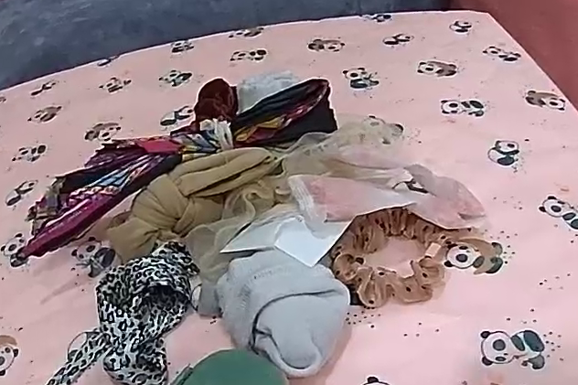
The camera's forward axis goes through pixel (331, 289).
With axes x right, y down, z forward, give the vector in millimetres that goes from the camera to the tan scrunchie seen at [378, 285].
(23, 8, 308)

